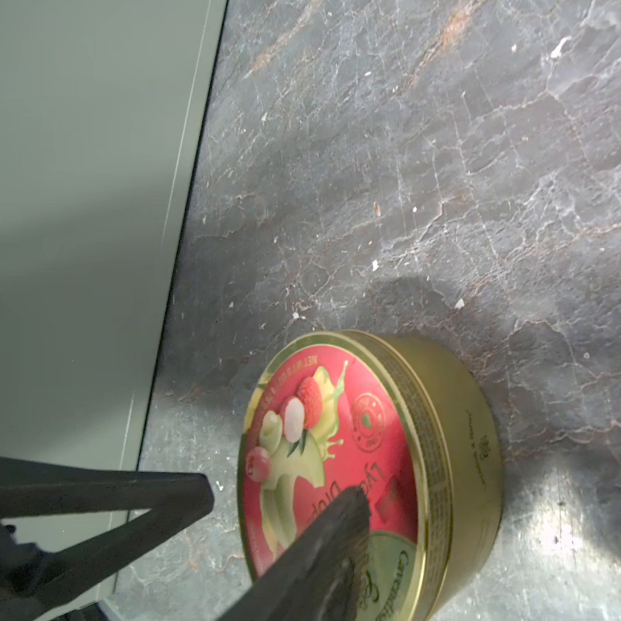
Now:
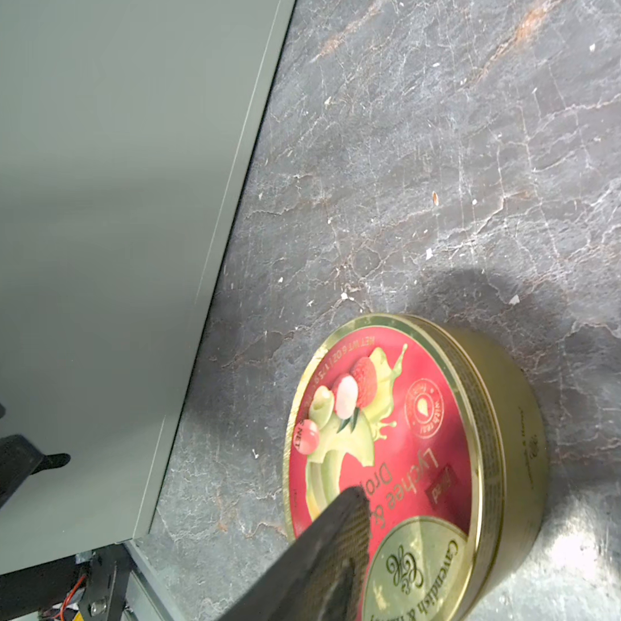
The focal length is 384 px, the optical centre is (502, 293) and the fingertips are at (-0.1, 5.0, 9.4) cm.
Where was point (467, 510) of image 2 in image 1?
[415, 520]
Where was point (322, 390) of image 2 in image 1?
[270, 415]
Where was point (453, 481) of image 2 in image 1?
[400, 492]
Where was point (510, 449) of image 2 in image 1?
[457, 453]
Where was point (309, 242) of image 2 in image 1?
[256, 263]
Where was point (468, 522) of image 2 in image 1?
[415, 531]
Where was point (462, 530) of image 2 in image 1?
[411, 539]
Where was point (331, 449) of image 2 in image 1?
[283, 473]
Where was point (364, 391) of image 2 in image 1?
[311, 411]
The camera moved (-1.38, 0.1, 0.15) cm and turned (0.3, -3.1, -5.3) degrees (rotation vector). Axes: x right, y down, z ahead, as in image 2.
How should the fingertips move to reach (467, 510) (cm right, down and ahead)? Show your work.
Same point in image 1: (415, 520)
Lens distortion: small
With the camera's turn undone = (415, 520) rotated by (-0.3, 3.1, 5.3) degrees = (416, 512)
Shift in x = 416 − 467 = -51 px
Pixels from centre = 416 − 502 = -86 px
Depth = (focal length × move right − pixels from centre × move ahead) / shift = (384 × (-1.38) − (-86) × 0.15) / (-51) = (-529.92 − (-12.9)) / (-51) = -517.02 / (-51) = 10.1 cm
Right of the camera ≈ -0.9 cm
Down from the camera ≈ 5.4 cm
Offset = (right, down, depth) − fingertips = (-0.9, 5.4, 10.1) − (-0.1, 5.0, 9.4) = (-0.8, 0.4, 0.7) cm
Is that point where the fingertips would close? yes
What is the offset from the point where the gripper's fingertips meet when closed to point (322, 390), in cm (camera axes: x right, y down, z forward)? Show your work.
Same point in image 1: (270, 415)
Lens distortion: small
With the camera's turn undone = (270, 415) rotated by (-0.3, 3.1, 5.3) degrees = (287, 393)
Shift in x = 287 − 322 = -35 px
Pixels from centre = 287 − 502 = -215 px
Depth = (focal length × move right − pixels from centre × move ahead) / shift = (384 × (-1.38) − (-215) × 0.15) / (-35) = (-529.92 − (-32.25)) / (-35) = -497.67 / (-35) = 14.2 cm
Right of the camera ≈ -6.7 cm
Down from the camera ≈ 3.4 cm
Offset = (right, down, depth) − fingertips = (-6.7, 3.4, 14.2) − (-0.1, 5.0, 9.4) = (-6.6, -1.6, 4.8) cm
Is that point where the fingertips would close? no
